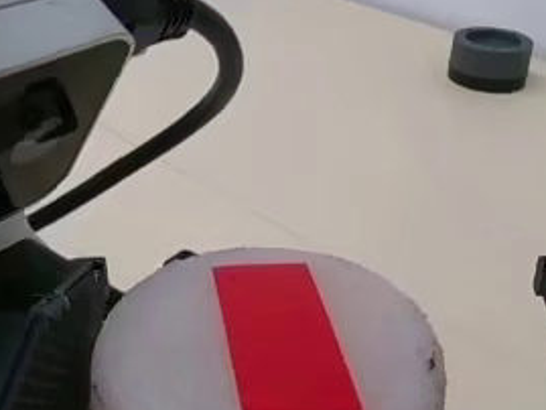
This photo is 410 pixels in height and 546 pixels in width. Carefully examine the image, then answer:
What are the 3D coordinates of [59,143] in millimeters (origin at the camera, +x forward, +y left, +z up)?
(133, 36, 10)

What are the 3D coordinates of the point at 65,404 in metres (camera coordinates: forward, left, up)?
(0.084, 0.022, -0.021)

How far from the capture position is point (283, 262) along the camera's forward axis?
10.2 cm

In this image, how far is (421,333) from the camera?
0.306ft

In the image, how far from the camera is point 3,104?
0.108 meters

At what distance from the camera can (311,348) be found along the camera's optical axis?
0.088m

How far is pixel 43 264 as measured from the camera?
158 millimetres

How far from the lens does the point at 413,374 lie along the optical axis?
0.086m

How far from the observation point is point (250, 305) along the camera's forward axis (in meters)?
0.094

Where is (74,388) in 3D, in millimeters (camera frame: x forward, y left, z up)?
(88, 22, -20)

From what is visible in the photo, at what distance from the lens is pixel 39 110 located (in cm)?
11.7

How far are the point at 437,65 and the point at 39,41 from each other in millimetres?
623

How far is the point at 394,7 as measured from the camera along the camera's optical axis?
830 millimetres
